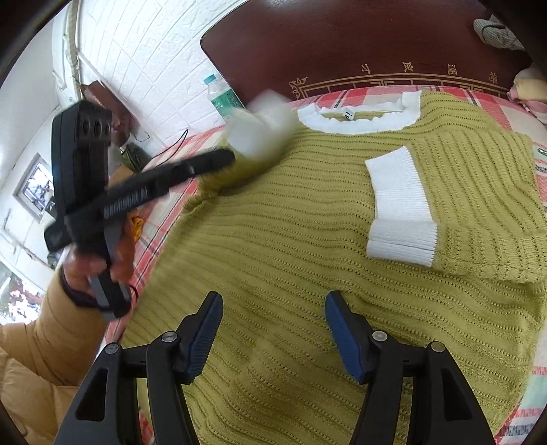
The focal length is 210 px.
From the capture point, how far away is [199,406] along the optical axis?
116 millimetres

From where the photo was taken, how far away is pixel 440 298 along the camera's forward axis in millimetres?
83

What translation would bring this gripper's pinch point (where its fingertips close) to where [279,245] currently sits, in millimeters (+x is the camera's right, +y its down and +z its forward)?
(3, -30, 38)

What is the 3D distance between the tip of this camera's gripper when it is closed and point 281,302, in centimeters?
1.4

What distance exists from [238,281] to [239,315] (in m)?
0.029

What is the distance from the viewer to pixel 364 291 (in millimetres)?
114

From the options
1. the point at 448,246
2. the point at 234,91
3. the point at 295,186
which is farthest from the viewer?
the point at 234,91

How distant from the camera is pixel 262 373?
0.374 ft

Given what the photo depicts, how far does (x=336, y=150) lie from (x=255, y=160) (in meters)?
0.088

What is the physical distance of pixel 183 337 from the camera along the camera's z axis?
0.072m

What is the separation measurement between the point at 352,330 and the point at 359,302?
0.041 meters

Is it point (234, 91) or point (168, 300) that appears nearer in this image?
point (168, 300)

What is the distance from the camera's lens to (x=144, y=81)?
49.9 cm

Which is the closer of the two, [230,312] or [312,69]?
[230,312]

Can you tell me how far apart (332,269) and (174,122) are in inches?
33.16

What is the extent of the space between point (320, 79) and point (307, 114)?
5.23 inches

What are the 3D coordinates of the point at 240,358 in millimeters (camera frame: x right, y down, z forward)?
(-23, 84, 128)

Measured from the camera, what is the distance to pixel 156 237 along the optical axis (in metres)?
0.332

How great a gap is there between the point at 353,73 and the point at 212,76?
33.9 centimetres

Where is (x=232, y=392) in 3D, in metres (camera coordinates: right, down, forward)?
(-0.028, 0.105, 0.113)

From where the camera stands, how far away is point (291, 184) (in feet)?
0.646

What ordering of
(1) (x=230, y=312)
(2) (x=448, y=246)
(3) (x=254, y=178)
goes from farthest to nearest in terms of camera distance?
(3) (x=254, y=178)
(1) (x=230, y=312)
(2) (x=448, y=246)

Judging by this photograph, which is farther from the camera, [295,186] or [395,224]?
[295,186]

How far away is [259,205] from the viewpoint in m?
0.204

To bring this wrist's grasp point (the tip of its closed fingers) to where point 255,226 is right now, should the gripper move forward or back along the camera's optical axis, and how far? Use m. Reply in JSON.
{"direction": "forward", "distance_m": 0.064}

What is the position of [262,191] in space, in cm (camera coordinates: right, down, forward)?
(-1.1, -4.8, 21.3)

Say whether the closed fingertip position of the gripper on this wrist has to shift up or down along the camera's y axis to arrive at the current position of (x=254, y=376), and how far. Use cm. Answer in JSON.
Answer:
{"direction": "down", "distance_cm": 5.3}
